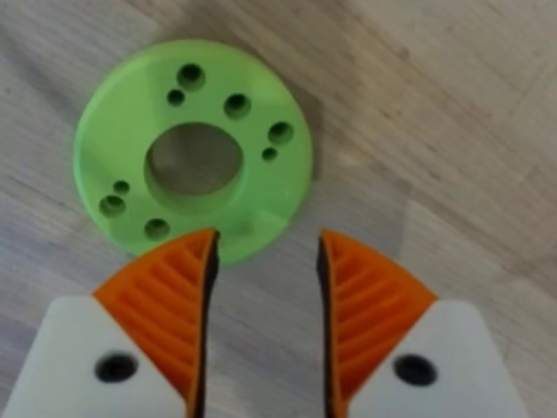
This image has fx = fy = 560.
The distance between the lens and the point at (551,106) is 240 millimetres.
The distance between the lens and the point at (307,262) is 257 millimetres.
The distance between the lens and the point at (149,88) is 192 millimetres.
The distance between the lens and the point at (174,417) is 111 millimetres.
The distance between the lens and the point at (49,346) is 128 millimetres.
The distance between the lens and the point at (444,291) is 277 millimetres.
